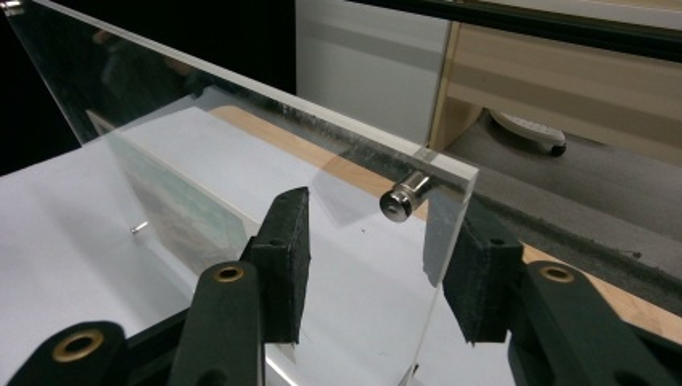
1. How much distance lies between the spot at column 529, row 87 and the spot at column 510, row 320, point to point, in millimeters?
1338
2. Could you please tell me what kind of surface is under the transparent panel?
A white surface
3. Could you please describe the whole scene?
Two black gripper fingers with brass-coloured rings at their joints reach in from the bottom of the view, on either side of the edge of a clear panel. The panel has a shiny metal fitting near its corner and stands over a white surface with a light wooden edge. Behind it are a grey floor, pale panels and a dark area at the upper left.
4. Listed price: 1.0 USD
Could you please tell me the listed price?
1.0 USD
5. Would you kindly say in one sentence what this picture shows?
It shows a black two-fingered gripper positioned around the edge of a transparent panel above a white tabletop.
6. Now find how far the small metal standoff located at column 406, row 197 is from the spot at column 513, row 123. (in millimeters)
1837
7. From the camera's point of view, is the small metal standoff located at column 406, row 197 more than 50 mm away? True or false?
true
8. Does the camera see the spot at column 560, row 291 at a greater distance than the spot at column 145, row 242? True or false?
false
